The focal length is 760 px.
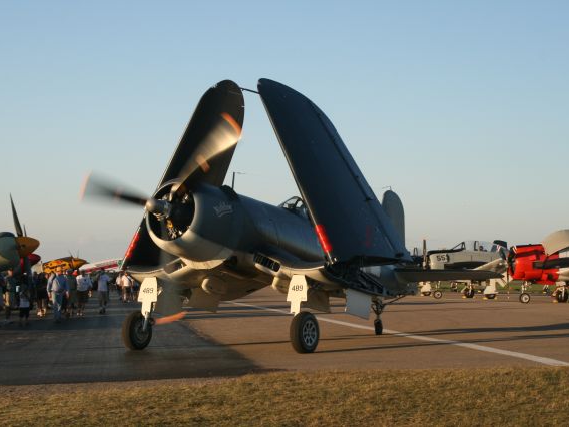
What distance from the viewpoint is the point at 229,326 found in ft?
74.3

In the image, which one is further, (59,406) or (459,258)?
(459,258)

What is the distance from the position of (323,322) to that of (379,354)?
9.52 metres

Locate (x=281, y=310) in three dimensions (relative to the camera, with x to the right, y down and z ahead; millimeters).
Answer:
(-107, 4138, 32688)

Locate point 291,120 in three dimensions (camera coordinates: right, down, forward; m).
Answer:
(0.13, -1.83, 15.12)

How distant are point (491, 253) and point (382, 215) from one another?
116 feet

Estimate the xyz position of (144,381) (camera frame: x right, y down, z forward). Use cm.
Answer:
(-196, 236, 1072)

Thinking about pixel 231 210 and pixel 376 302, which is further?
pixel 376 302

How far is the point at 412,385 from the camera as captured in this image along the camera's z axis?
376 inches

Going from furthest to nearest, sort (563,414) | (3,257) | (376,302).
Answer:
(3,257) → (376,302) → (563,414)

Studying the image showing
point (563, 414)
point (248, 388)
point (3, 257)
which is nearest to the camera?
point (563, 414)

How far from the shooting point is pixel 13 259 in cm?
3169

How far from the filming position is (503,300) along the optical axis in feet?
145

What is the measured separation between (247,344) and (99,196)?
15.9 feet

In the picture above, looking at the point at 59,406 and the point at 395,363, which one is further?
the point at 395,363

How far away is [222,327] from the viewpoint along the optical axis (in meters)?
22.3

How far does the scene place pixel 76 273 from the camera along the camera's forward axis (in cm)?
3245

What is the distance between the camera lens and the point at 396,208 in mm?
22730

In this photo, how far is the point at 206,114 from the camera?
1584cm

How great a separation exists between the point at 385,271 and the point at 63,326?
10.7m

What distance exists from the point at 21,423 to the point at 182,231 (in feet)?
24.4

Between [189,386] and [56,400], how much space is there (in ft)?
5.60

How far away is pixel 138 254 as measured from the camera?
655 inches
